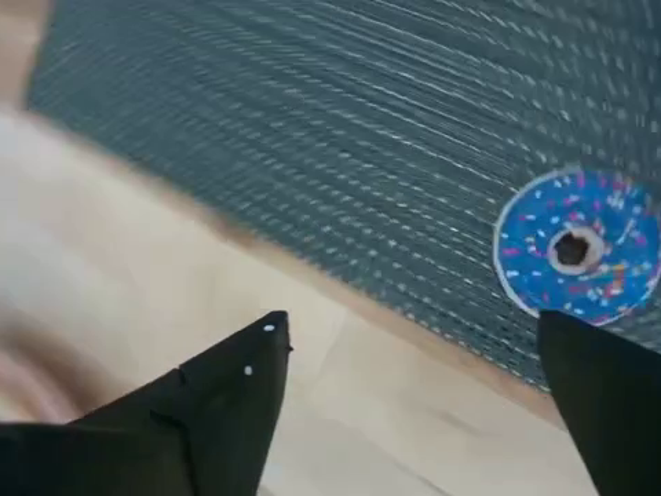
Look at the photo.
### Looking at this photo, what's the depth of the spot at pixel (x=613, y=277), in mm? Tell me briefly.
The camera is separated from the spot at pixel (x=613, y=277) by 130mm.

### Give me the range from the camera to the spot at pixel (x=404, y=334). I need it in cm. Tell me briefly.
Seen from the camera, the spot at pixel (x=404, y=334) lies at a depth of 16.3cm.

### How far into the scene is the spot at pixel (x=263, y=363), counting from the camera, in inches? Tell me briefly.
Seen from the camera, the spot at pixel (x=263, y=363) lies at a depth of 3.5in.

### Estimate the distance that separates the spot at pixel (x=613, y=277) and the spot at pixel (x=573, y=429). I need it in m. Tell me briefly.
As the crow flies, the spot at pixel (x=613, y=277) to the spot at pixel (x=573, y=429) is 0.063m.

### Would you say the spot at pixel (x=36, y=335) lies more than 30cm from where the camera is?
No.

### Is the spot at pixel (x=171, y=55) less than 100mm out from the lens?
No.

